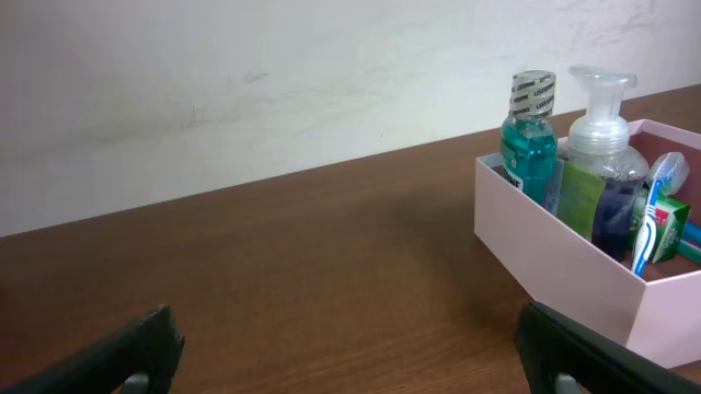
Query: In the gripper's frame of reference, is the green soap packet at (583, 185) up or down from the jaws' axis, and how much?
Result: Down by 5.2 cm
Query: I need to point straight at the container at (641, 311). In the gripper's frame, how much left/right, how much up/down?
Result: Right by 16.4 cm and down by 7.2 cm
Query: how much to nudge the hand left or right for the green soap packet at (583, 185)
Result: Right by 19.9 cm
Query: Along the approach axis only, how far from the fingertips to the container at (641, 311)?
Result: 7.9 cm
